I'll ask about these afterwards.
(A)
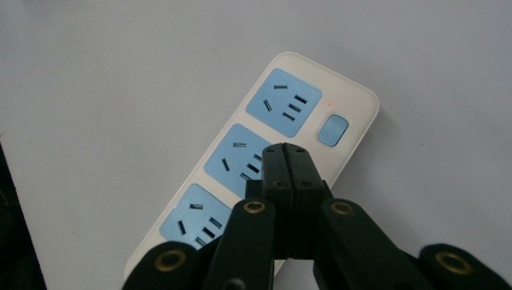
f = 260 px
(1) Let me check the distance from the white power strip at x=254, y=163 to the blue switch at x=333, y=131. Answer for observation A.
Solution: 47 mm
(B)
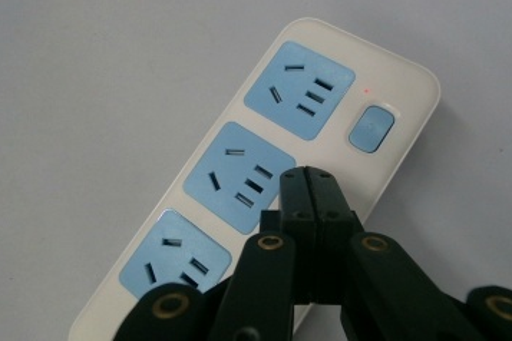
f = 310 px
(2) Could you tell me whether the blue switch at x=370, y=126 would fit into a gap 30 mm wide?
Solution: yep
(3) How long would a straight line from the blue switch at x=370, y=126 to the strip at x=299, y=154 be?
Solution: 28 mm
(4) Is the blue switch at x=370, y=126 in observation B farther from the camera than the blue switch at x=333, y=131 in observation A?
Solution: nope
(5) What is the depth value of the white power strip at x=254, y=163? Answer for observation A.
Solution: 146 mm
